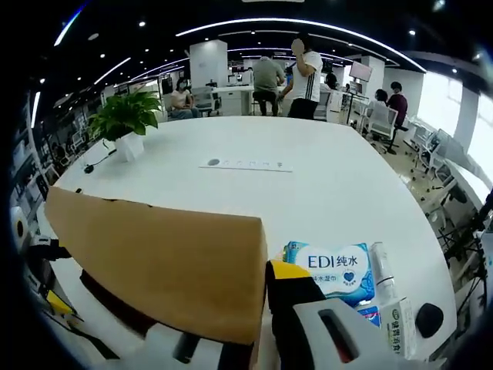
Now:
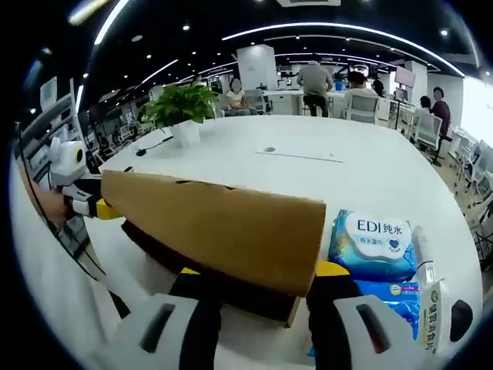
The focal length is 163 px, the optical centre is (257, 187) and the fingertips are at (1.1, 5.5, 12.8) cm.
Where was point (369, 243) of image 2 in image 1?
[322, 280]
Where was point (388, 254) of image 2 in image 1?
[343, 289]
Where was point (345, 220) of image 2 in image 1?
[295, 256]
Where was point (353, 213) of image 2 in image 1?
[304, 248]
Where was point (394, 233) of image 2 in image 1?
[348, 265]
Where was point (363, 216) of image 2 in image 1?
[314, 249]
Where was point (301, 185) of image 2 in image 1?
[245, 201]
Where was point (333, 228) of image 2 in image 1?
[283, 258]
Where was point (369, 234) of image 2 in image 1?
[321, 271]
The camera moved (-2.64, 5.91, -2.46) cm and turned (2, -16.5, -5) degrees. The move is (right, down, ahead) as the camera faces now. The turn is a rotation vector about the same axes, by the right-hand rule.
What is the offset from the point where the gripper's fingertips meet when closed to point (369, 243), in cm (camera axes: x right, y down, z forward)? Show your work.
Match in image 1: (322, 280)
Lens distortion: too large to triangulate
Depth by eye ≈ 15.7 cm
Right of the camera ≈ 13.7 cm
Down from the camera ≈ 6.8 cm
From the fingertips = (right, down, depth) − fingertips = (13.7, 6.8, 15.7) − (1.1, 5.5, 12.8) = (12.6, 1.3, 2.9) cm
Would the fingertips close on that exact spot? no
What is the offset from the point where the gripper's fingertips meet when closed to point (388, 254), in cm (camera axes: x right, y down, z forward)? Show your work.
Match in image 1: (343, 289)
Lens distortion: too large to triangulate
Depth by eye ≈ 13.7 cm
Right of the camera ≈ 15.9 cm
Down from the camera ≈ 8.2 cm
From the fingertips = (right, down, depth) − fingertips = (15.9, 8.2, 13.7) − (1.1, 5.5, 12.8) = (14.8, 2.7, 0.9) cm
Would the fingertips close on that exact spot? no
